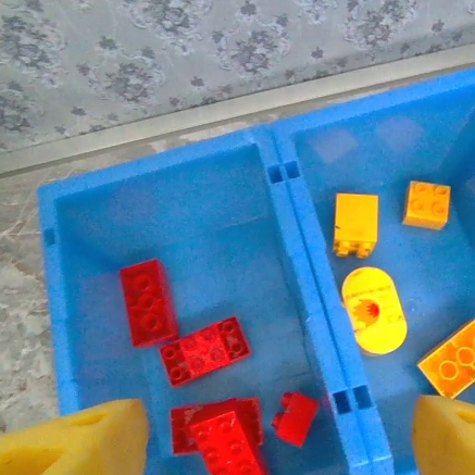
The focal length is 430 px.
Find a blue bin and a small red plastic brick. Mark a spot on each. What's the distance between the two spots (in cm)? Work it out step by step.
Blue bin: at (204, 207), depth ≈ 32.4 cm
Small red plastic brick: at (144, 279), depth ≈ 34.1 cm
Offset across the image ≈ 7.6 cm
Depth offset = 34.1 - 32.4 = 1.7 cm
Straight-line distance = sqrt(offset across the image^2 + depth offset^2) = sqrt(7.6^2 + 1.7^2) = 7.8 cm
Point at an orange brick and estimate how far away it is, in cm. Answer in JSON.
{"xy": [458, 363], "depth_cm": 30.1}
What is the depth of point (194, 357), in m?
0.319
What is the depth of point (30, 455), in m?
0.071
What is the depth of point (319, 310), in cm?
23.2
